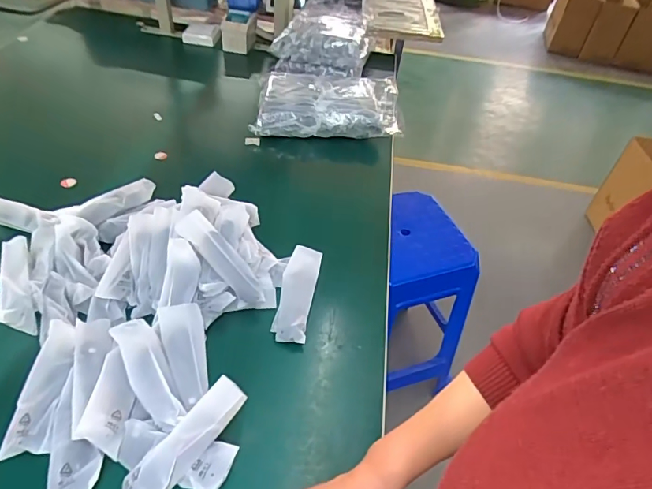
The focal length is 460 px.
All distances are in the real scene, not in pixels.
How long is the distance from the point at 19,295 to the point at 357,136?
707 millimetres

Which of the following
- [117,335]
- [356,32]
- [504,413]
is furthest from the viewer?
[356,32]

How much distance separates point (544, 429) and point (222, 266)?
0.492 meters

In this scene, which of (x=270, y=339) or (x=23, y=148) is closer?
(x=270, y=339)

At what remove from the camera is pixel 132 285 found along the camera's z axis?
0.629m

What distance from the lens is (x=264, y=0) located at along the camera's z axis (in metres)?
1.369

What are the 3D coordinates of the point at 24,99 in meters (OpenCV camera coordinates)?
(-0.650, -0.312, 0.991)

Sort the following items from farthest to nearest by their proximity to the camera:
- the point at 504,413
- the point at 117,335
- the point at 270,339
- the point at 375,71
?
1. the point at 375,71
2. the point at 270,339
3. the point at 117,335
4. the point at 504,413

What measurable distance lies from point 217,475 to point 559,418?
38.4 cm

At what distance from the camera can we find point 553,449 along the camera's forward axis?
20.0 cm

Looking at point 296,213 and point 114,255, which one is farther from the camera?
point 296,213

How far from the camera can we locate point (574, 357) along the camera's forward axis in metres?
0.231

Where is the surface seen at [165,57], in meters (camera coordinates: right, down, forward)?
(-0.445, -0.521, 1.272)

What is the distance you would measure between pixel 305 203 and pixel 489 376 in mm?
820

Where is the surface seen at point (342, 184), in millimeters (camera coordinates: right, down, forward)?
(42, -151, 1143)

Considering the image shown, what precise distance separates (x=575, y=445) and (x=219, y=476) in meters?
0.391

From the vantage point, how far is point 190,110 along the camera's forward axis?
112.1 centimetres

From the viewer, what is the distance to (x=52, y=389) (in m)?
0.529

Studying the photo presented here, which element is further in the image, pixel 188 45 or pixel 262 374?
pixel 188 45

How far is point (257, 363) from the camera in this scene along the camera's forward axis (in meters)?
0.607

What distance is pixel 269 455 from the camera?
0.518 meters

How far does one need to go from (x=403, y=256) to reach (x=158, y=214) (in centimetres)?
59.3

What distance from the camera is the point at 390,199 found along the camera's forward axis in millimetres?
1199
